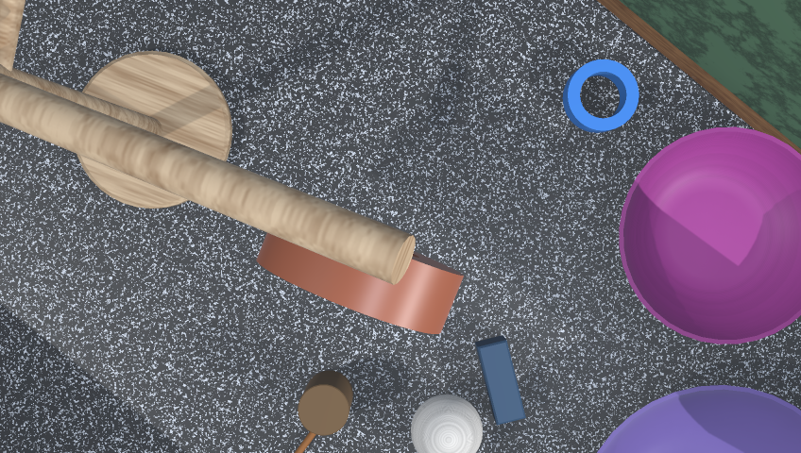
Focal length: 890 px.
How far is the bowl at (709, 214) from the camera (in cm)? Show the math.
True size ~ 14.3 cm
Edge pixels: (709, 129), (709, 342)
Size in pixels = 342 - 129 = 213 px
Depth = focal length * true size / size in pixels = 890 * 14.3 / 213 = 59.8 cm
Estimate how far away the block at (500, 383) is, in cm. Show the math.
True size ~ 5.8 cm
Edge pixels: (490, 339), (510, 421)
Size in pixels = sqrt((510 - 490)**2 + (421 - 339)**2) = 84 px
Depth = focal length * true size / size in pixels = 890 * 5.8 / 84 = 61.5 cm
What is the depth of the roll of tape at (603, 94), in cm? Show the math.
True size ~ 5.2 cm
Edge pixels: (567, 113), (634, 79)
Size in pixels = sqrt((634 - 567)**2 + (113 - 79)**2) = 75 px
Depth = focal length * true size / size in pixels = 890 * 5.2 / 75 = 61.7 cm
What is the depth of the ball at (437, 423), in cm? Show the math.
True size ~ 4.6 cm
Edge pixels: (412, 423), (481, 423)
Size in pixels = 481 - 412 = 69 px
Depth = focal length * true size / size in pixels = 890 * 4.6 / 69 = 59.3 cm
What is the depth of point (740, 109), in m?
1.507
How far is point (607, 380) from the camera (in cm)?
63.6
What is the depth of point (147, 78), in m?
0.617
